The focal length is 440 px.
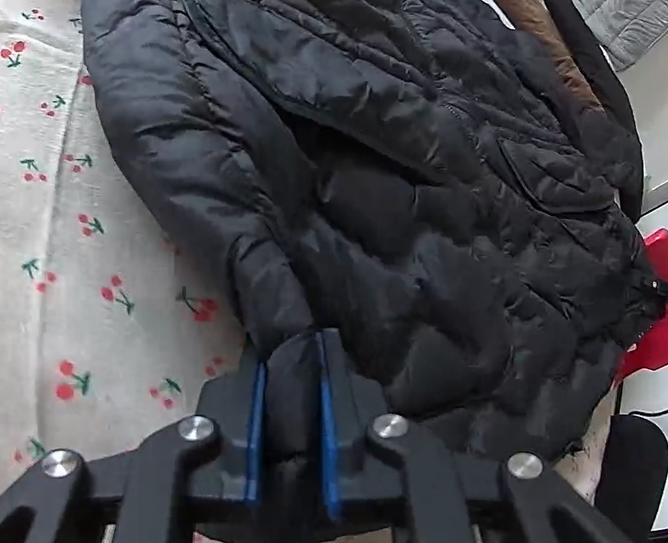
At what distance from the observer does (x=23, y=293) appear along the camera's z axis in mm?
125

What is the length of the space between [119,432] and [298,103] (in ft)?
0.54

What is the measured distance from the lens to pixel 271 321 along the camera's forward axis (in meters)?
0.13

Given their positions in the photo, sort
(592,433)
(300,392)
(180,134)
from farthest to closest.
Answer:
(592,433)
(180,134)
(300,392)

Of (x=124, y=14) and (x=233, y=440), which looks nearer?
(x=233, y=440)

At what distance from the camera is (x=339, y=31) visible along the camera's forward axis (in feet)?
0.88

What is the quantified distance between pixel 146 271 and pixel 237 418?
9.6cm

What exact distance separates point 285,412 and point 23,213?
0.395 ft

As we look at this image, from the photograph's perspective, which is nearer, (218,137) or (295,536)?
(295,536)

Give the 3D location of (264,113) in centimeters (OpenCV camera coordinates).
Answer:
(-2.8, -6.5, 17.3)

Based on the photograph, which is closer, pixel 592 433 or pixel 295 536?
pixel 295 536

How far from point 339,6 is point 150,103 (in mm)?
198

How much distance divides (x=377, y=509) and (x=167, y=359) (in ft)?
0.36

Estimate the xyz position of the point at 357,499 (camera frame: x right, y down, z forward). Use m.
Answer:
(0.005, 0.038, 0.066)

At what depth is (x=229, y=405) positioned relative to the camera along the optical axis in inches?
3.43

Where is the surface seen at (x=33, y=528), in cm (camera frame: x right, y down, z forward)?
(-4.3, 4.0, 4.5)

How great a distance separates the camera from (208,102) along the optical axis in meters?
0.16

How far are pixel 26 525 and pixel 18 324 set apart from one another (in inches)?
3.82

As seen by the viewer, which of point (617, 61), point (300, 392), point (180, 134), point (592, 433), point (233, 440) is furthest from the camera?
point (617, 61)

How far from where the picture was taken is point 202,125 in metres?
0.15

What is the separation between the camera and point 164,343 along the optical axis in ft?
0.51

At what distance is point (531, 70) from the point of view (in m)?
0.49

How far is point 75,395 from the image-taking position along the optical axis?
0.13 m
